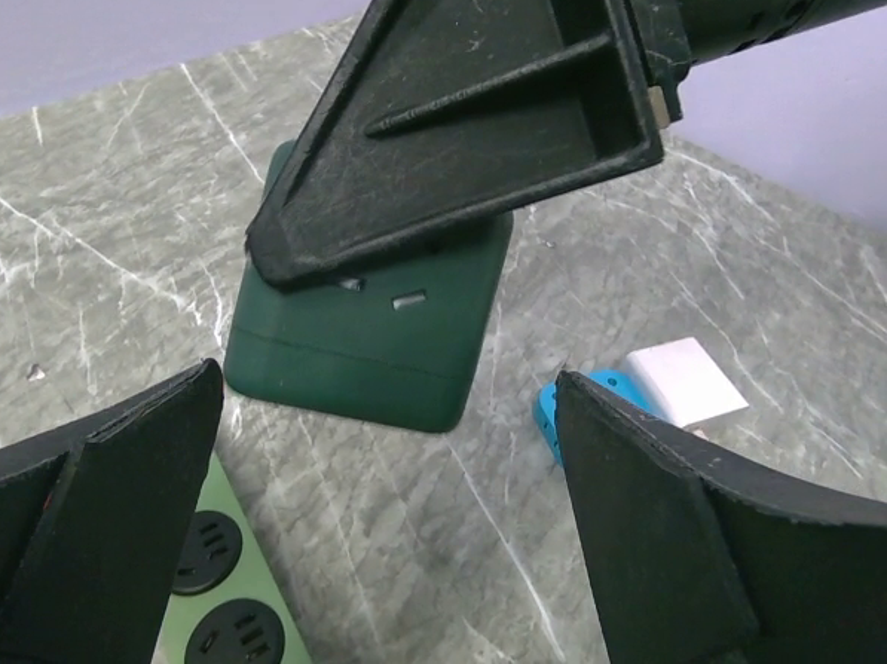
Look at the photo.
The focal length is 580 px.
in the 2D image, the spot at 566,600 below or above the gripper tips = below
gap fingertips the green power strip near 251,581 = 5 inches
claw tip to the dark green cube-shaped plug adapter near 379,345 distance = 1 inch
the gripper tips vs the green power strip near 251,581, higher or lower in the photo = higher
